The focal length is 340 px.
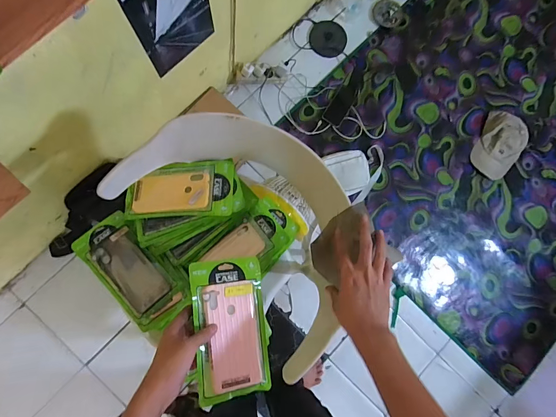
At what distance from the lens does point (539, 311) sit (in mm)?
1300

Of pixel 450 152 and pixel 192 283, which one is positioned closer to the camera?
pixel 192 283

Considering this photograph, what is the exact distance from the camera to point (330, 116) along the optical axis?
1293mm

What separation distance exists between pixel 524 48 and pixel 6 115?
172.6 cm

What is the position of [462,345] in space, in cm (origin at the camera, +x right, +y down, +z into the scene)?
(69.4, 51.7, 126.6)

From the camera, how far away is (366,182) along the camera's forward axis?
4.096 ft

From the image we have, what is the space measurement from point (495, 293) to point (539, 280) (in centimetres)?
20.2

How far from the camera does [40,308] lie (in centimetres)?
114.3

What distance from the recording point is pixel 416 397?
1.292 ft

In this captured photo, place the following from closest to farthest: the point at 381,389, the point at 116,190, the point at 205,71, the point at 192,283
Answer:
1. the point at 381,389
2. the point at 192,283
3. the point at 116,190
4. the point at 205,71

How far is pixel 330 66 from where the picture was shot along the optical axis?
1310 millimetres

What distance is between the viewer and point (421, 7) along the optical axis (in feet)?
4.360

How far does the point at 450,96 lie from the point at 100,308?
153.4cm

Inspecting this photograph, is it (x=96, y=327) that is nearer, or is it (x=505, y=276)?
(x=96, y=327)

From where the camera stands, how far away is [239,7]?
37.07 inches

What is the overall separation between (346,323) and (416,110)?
3.596 feet

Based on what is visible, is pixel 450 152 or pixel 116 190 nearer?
pixel 116 190

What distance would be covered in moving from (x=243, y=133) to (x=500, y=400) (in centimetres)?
141.4

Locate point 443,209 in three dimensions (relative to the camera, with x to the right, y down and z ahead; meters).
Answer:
(0.646, 0.003, 1.308)

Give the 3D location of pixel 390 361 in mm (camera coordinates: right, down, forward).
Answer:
(143, 196, 427)

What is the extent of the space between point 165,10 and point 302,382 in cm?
115.6

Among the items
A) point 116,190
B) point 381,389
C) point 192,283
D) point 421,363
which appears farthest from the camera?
point 421,363

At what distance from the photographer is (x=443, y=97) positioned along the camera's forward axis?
133.7cm
